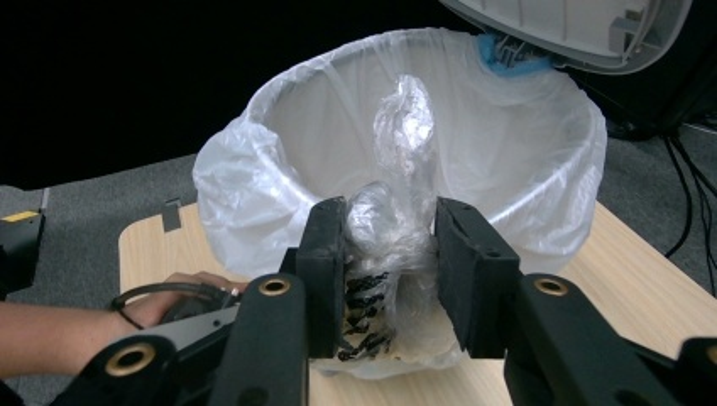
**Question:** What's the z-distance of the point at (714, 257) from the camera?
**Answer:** About 117.2 centimeters.

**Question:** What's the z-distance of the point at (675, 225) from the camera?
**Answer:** About 125.9 centimeters.

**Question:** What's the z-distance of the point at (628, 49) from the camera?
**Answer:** About 18.5 centimeters.

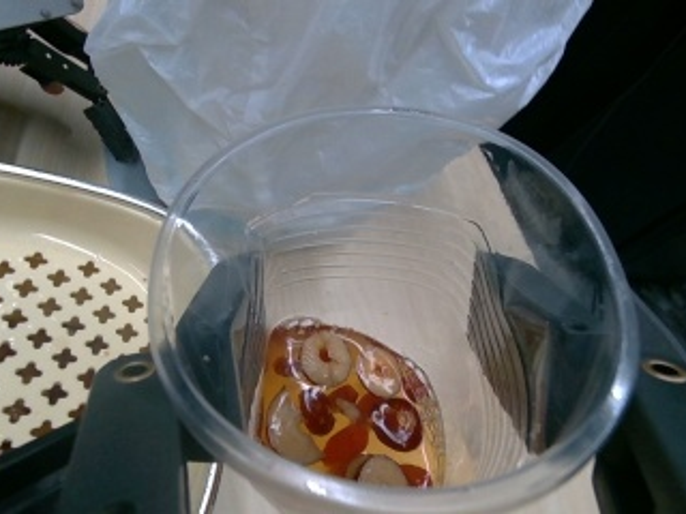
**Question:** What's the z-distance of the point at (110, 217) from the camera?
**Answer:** About 17.7 centimeters.

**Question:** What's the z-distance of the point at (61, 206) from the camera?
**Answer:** About 17.1 centimeters.

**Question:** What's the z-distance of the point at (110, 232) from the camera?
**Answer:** About 18.1 centimeters.

